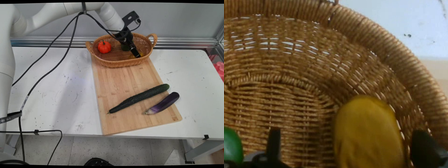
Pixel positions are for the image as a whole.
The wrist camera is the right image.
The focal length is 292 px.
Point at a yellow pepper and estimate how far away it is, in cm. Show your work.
Position in the image: (368, 139)
Edge pixels: (334, 142), (404, 140)
Apparent span = √((404 - 334)² + (142 - 140)²) = 70 px
Physical span ≈ 4.6 cm
Distance = focal length · physical span / apparent span = 292 · 4.6 / 70 = 19.2 cm
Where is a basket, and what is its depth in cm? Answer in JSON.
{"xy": [286, 41], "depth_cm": 25.0}
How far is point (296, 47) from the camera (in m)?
0.253
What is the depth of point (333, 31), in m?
0.227
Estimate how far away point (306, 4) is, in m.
0.217
